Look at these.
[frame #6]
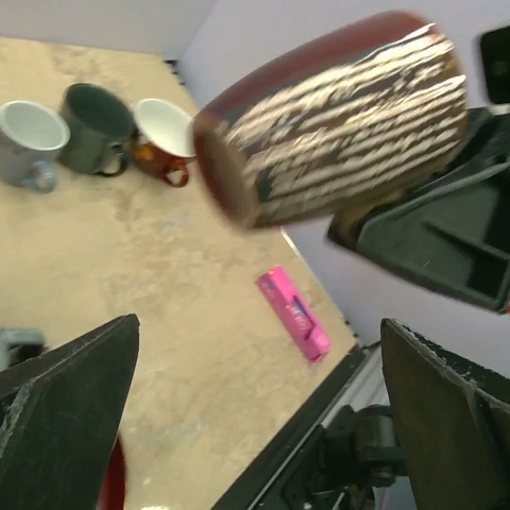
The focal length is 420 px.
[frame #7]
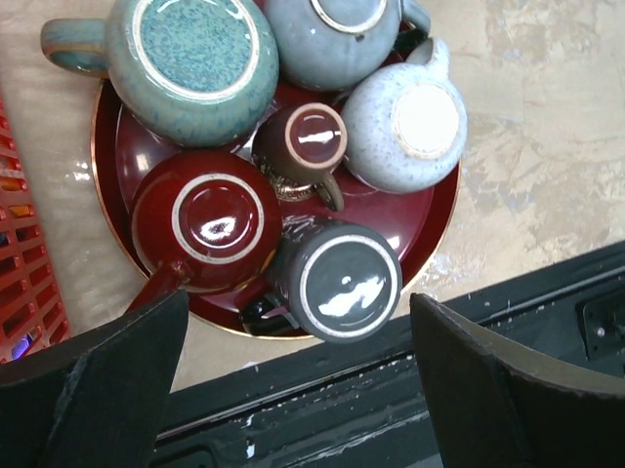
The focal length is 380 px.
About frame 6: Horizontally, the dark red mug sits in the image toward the right.
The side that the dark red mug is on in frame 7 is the left.
